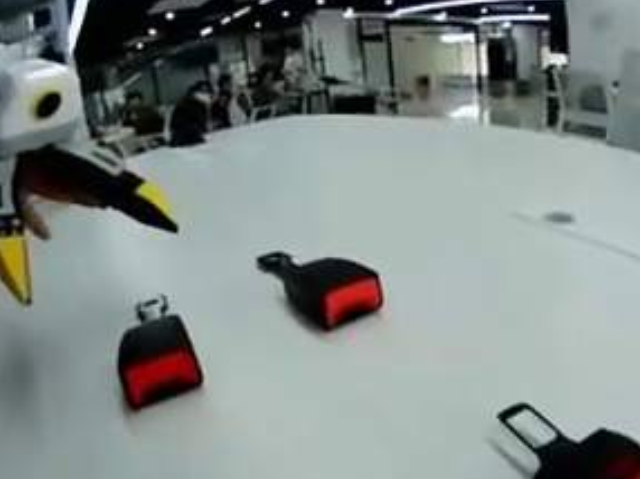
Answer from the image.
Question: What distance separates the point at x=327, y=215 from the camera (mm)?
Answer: 557

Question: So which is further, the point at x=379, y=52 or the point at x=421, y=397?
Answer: point at x=379, y=52

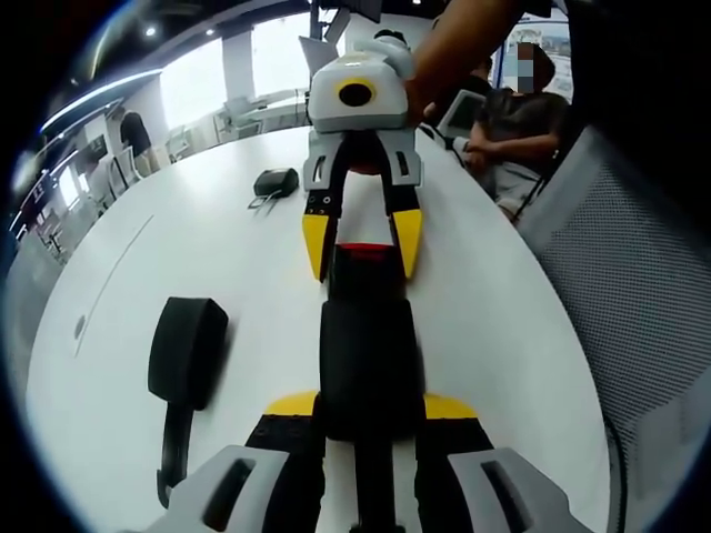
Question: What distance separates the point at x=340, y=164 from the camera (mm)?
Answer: 183

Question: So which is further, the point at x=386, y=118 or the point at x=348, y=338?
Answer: point at x=386, y=118

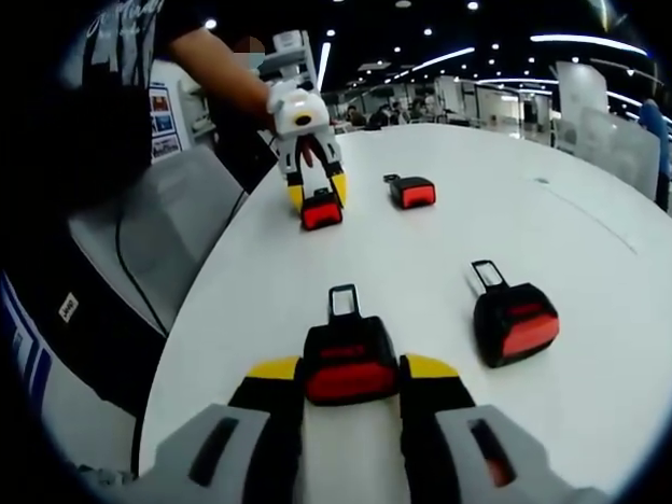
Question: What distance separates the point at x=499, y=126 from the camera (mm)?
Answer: 3978

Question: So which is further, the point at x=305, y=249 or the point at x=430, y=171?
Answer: point at x=430, y=171

